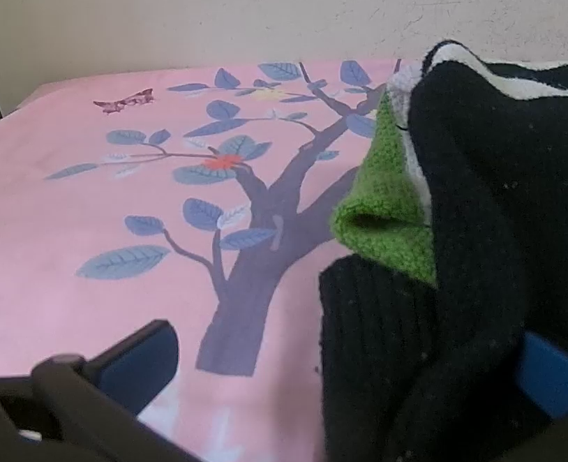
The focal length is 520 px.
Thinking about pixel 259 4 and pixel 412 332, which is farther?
pixel 259 4

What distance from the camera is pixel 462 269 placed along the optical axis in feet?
0.43

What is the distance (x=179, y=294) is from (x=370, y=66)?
1.096 feet

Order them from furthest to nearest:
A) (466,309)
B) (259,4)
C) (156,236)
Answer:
(259,4)
(156,236)
(466,309)

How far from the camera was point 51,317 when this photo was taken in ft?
0.68

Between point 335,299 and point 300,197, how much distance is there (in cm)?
12.4

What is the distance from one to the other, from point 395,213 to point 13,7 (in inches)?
21.06

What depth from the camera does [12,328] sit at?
0.659ft

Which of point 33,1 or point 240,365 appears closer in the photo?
point 240,365

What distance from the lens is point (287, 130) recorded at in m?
0.36

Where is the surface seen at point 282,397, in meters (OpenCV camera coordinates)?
(-0.001, 0.054, 0.163)

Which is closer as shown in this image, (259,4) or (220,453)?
(220,453)

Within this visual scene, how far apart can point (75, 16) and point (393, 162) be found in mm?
448

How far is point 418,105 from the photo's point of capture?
147 mm

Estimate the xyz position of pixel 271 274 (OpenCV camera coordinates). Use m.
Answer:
(-0.006, 0.018, 0.218)

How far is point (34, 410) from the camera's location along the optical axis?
0.09 metres

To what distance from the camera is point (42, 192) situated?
1.003 feet

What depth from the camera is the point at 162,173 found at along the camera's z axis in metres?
0.31

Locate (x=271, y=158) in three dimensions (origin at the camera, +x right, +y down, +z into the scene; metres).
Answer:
(-0.008, -0.044, 0.317)

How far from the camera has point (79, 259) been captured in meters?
0.24

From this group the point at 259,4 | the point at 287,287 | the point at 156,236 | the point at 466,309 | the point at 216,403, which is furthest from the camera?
the point at 259,4

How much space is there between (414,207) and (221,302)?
8.6 cm

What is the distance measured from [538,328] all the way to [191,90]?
40.1 centimetres
